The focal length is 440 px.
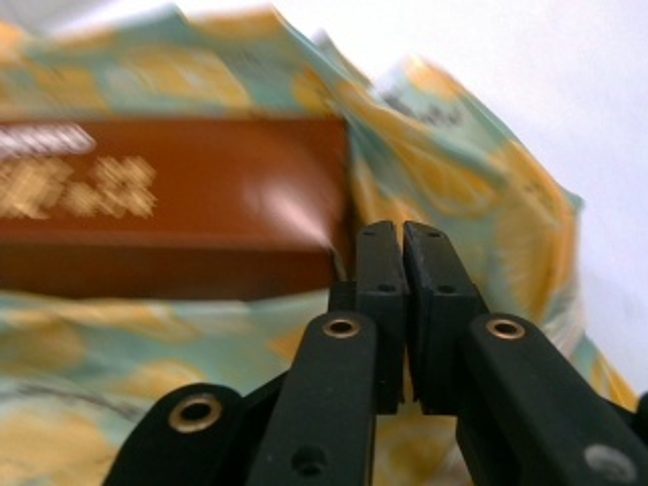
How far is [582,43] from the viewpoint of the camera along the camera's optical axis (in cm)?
23.9

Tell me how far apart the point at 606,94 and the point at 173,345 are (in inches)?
9.06

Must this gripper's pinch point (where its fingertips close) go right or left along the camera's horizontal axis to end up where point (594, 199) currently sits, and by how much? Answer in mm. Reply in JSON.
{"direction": "right", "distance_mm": 96}

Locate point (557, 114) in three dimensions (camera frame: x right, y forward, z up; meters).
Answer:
(0.116, 0.208, 0.064)

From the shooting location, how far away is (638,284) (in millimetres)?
152

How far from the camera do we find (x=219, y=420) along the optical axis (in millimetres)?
58

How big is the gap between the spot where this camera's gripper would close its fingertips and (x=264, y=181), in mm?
41

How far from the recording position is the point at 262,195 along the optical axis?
0.12 meters

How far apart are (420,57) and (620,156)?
0.12 meters

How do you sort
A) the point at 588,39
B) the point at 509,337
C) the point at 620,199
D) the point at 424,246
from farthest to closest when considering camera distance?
1. the point at 588,39
2. the point at 620,199
3. the point at 424,246
4. the point at 509,337

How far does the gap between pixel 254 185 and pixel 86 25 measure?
0.905ft

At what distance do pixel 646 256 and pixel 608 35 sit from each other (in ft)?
0.51

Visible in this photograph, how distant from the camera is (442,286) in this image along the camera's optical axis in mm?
78

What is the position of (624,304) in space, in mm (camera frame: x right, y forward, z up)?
(108, 149, -22)

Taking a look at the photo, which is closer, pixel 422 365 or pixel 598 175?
pixel 422 365

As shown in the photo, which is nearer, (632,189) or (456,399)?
(456,399)

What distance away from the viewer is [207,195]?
11.8 centimetres

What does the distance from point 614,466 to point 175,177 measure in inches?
4.60

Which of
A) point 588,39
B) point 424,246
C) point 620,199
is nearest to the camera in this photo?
point 424,246

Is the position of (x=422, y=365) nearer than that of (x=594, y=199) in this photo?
Yes

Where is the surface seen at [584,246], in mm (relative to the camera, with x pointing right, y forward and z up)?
(102, 164, -1)

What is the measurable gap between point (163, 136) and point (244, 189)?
4.2 cm

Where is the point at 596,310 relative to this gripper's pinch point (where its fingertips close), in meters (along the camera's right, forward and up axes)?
(0.079, 0.037, -0.018)

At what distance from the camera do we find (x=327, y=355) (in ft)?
0.21

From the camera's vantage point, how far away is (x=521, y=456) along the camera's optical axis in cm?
5.1

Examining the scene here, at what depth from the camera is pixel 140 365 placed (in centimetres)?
13.6

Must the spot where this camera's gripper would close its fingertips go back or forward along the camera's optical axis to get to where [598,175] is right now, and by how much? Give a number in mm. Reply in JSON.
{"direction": "forward", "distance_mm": 72}
